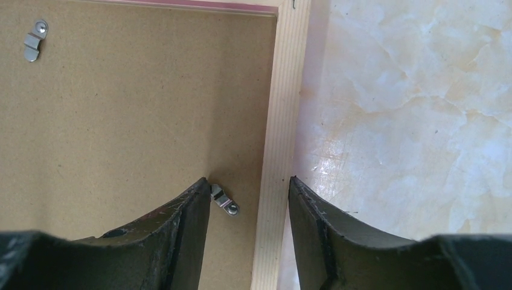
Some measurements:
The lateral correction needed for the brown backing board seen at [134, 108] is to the left.
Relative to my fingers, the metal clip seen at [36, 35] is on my left.
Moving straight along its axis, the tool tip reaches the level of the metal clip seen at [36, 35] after 6.5 centimeters.
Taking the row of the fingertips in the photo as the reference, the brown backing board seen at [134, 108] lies above it.
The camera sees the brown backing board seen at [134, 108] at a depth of 15.3 centimeters.
